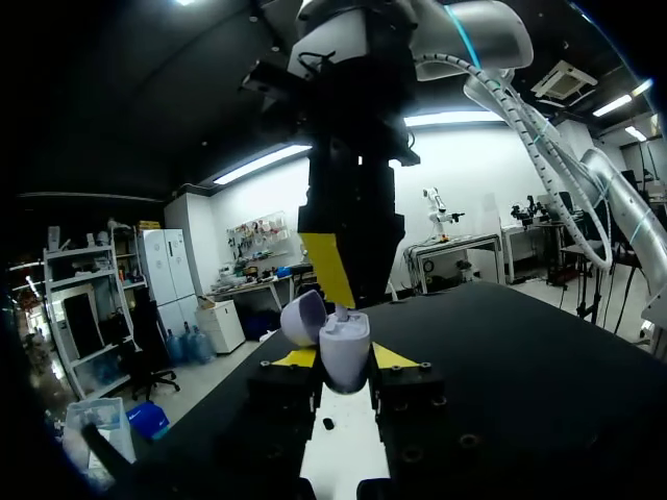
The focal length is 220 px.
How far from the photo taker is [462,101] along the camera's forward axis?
7.188 feet

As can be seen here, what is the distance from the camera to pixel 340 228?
0.085 meters

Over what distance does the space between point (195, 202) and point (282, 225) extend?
68.64 inches

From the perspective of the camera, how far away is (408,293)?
3.099 metres

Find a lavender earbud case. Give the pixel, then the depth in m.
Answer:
(344, 353), 0.085 m

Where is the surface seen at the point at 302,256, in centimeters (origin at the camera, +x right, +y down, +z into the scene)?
(-67.5, -7.8, 319.0)

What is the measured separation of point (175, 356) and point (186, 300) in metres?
0.926

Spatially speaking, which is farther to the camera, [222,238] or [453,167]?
[222,238]

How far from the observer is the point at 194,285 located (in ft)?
9.487

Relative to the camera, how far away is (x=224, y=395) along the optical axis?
300mm

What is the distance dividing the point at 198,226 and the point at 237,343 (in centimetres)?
208.1

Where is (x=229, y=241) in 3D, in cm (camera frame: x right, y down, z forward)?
(-205.4, -36.2, 340.2)

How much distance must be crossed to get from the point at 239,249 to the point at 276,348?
3346mm

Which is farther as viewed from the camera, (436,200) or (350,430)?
(436,200)

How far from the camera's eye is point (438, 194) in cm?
278.3

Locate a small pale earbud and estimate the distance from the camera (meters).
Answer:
(341, 310), 0.103 meters

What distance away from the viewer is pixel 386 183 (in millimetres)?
114

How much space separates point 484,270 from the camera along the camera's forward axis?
278.6cm

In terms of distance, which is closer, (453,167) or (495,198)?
(495,198)
